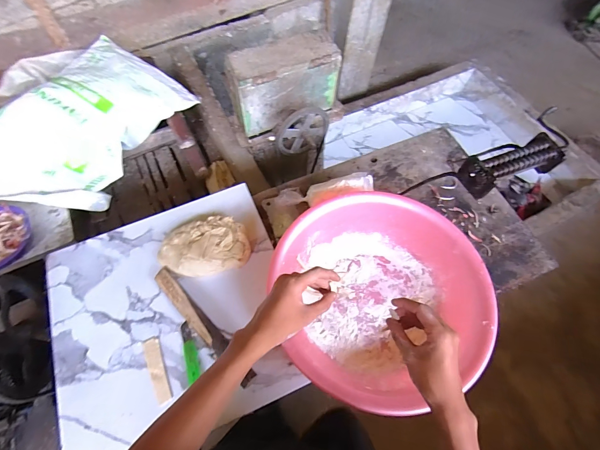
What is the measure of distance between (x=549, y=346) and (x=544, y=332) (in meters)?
0.06

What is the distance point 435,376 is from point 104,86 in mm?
1185

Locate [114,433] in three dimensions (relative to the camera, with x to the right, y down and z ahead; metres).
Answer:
(-0.331, 0.372, 0.563)

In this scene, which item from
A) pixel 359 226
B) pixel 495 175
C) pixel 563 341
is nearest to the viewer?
pixel 495 175

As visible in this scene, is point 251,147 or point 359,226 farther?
point 251,147

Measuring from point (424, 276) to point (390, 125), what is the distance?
154.3 centimetres

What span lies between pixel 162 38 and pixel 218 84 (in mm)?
310

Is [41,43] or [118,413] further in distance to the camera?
[41,43]

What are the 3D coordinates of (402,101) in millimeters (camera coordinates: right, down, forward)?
(639, -767, 1962)

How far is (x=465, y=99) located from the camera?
2.19m

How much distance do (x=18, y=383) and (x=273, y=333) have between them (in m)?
0.57

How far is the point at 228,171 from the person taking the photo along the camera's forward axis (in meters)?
1.26

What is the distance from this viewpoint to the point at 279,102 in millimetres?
1051

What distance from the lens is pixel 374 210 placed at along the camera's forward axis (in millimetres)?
702

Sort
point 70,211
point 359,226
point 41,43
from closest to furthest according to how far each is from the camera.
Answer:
point 359,226, point 70,211, point 41,43

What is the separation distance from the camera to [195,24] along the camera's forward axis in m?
1.50

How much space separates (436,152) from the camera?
2.929 ft

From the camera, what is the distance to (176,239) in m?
0.70

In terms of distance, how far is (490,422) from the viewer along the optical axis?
1.60m

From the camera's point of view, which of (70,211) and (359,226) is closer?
(359,226)

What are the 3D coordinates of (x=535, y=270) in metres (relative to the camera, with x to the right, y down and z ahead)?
(0.559, 0.107, 0.748)

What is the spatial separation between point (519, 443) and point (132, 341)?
1.80m

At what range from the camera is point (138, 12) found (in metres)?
1.33
